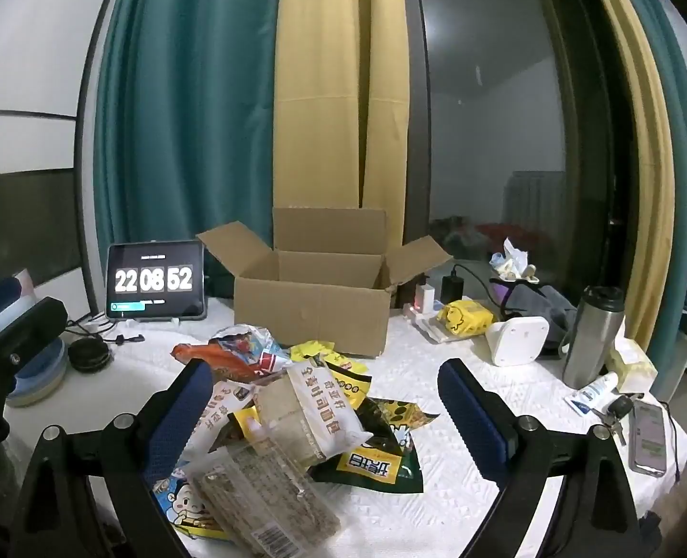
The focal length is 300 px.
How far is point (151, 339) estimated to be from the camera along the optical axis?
48.4cm

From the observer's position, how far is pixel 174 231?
633mm

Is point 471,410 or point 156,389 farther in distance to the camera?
point 156,389

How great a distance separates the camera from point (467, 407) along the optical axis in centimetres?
8.3

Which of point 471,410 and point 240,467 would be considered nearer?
point 471,410

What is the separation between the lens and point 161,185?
586 mm

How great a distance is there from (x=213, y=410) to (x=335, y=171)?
0.523 meters

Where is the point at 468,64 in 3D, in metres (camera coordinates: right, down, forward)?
(0.478, -0.786, 0.801)

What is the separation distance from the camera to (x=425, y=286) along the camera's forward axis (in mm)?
631

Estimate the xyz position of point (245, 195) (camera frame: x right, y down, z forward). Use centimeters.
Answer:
(-23.7, -20.5, 67.0)

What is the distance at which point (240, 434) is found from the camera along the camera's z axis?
276 mm

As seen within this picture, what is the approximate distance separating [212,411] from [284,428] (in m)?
0.080

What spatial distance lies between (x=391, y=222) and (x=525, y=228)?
0.725m

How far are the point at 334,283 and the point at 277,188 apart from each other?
0.869 ft

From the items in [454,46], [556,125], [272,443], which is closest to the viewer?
[272,443]

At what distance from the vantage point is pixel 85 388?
1.007 ft

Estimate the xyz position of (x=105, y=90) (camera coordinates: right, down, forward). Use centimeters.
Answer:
(-56.6, -46.0, 41.8)

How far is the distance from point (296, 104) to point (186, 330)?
538 millimetres

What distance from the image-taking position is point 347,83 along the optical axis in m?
0.521

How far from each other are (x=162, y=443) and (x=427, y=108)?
78.4cm

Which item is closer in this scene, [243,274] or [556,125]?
[243,274]

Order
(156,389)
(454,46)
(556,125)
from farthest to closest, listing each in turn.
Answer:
(556,125), (454,46), (156,389)

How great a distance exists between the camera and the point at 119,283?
20.60 inches
